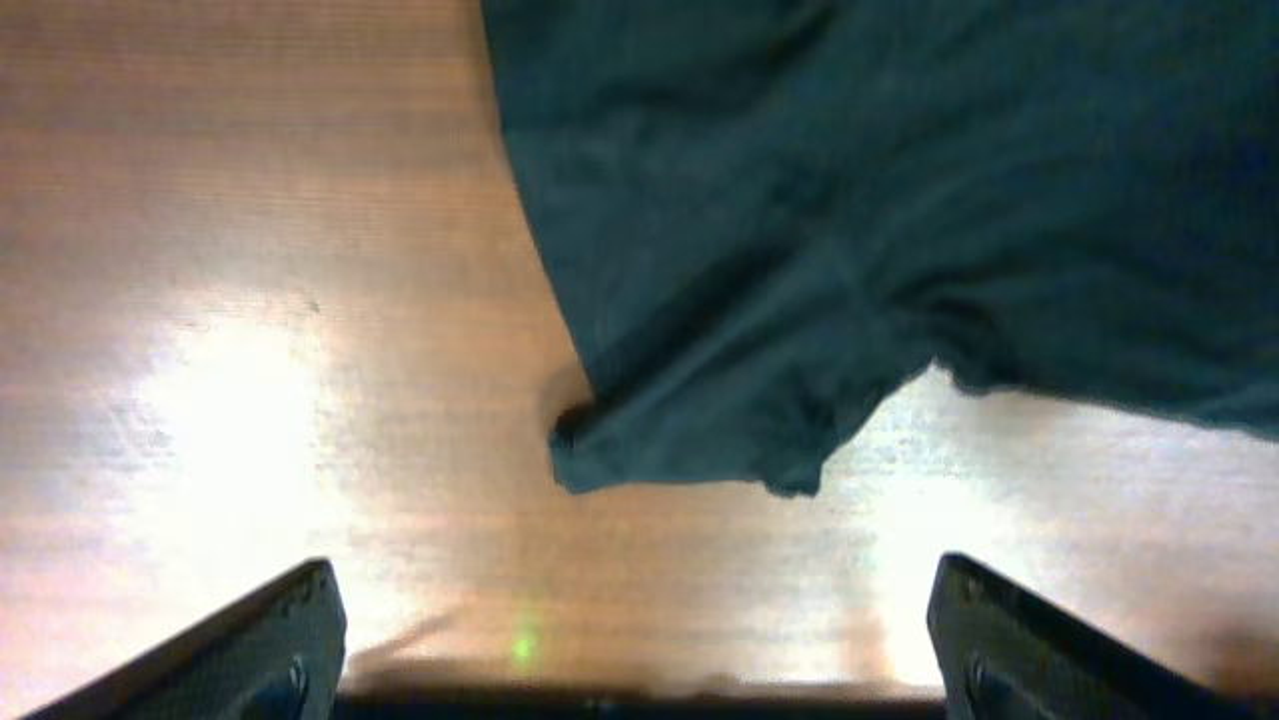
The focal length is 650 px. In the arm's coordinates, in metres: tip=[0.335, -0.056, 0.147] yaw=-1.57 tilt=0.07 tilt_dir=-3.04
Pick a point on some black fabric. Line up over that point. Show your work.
Black fabric: at (854, 191)
Where the gripper would land: (636, 233)
Gap right in the image ~ 0.076 m
Gap up in the image ~ 0.015 m
Image right, in the arm's axes = (cos(yaw), sin(yaw)) = (cos(-1.57), sin(-1.57)) = (0.001, -1.000)
Image up, in the arm's axes = (-sin(yaw), cos(yaw)) = (1.000, 0.001)
Move = gap right * image right + gap up * image up = 0.076 * (0.001, -1.000) + 0.015 * (1.000, 0.001) = (0.015, -0.076) m
Goal = tip + move = (0.335, -0.056) + (0.015, -0.076) = (0.350, -0.132) m
Distance to move = sqrt(0.015**2 + (-0.076)**2) = 0.077 m
Lined up already (within 0.02 m)? 0.077 >= 0.02, so no
